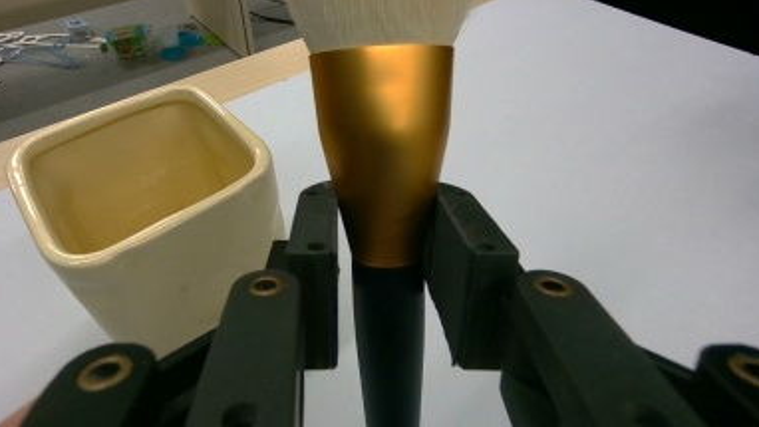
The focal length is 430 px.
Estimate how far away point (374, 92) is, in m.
0.072
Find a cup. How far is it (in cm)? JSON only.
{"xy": [140, 211], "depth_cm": 21.5}
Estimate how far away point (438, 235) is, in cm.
8.3
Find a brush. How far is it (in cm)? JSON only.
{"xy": [380, 140], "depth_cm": 7.4}
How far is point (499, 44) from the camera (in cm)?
46.5
